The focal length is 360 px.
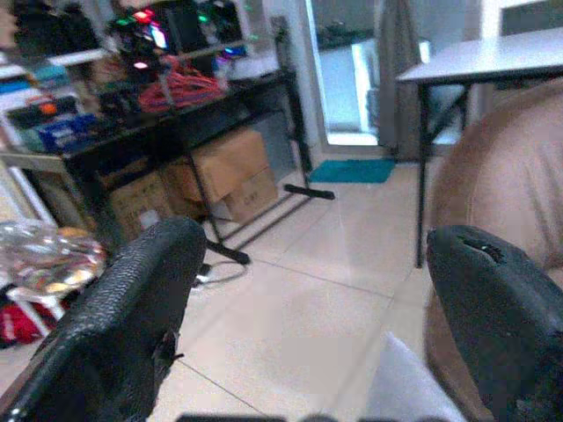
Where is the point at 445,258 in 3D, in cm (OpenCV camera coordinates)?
(3.9, 1.1, 8.7)

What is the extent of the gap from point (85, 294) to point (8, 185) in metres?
1.914

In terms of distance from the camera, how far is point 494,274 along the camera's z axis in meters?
0.071

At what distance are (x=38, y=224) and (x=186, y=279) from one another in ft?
5.427

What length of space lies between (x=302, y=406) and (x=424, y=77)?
967mm

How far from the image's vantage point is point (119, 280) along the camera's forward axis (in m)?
0.065

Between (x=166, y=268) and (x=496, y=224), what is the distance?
711 mm

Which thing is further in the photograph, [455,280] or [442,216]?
[442,216]

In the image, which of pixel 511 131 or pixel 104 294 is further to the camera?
pixel 511 131

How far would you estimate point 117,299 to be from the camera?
0.062m

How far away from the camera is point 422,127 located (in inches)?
43.26

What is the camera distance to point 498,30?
136.0 centimetres

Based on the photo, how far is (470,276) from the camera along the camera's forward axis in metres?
0.078

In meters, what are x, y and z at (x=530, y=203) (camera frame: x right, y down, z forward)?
(0.463, -0.016, 0.680)

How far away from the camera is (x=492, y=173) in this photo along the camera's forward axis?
2.166ft

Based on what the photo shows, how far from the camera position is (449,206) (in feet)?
2.195

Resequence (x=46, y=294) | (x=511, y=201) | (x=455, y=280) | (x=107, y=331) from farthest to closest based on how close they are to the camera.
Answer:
(x=46, y=294), (x=511, y=201), (x=455, y=280), (x=107, y=331)

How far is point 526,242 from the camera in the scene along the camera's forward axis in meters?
0.691

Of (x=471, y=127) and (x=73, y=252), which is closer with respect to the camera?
(x=471, y=127)

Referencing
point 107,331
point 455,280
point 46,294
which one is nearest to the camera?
point 107,331

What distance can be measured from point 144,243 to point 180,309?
0.019 m

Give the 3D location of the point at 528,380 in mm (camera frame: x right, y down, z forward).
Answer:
(44, 31, 65)
